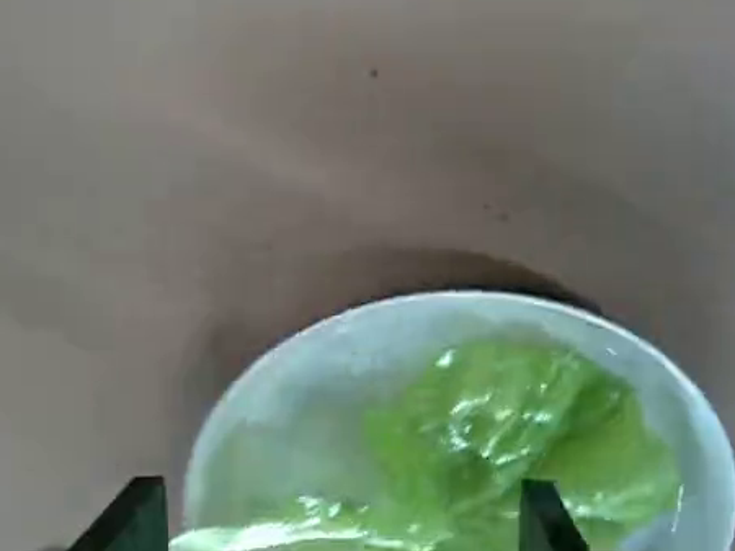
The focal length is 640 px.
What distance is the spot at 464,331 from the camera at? Roughly 18.9 centimeters
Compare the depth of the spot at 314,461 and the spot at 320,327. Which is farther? The spot at 314,461
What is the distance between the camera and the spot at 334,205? Roughly 18.9 centimeters
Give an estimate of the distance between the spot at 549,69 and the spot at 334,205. Roughly 7.1 centimeters
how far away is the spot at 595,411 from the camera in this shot Roughly 19.5 centimeters
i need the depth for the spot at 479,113 Roughly 17.6 centimeters
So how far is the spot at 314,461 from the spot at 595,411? Roughly 9.4 centimeters
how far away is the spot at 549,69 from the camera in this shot Roughly 17.0 centimeters
